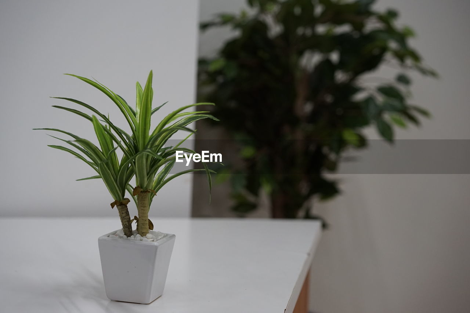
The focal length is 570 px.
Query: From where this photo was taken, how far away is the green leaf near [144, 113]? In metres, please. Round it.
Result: 0.62
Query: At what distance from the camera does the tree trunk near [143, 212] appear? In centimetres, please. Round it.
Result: 65
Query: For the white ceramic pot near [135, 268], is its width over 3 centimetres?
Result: yes
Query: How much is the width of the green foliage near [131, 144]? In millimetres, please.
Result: 201
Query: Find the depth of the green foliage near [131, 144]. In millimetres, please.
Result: 628
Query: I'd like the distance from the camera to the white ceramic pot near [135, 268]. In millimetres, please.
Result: 628
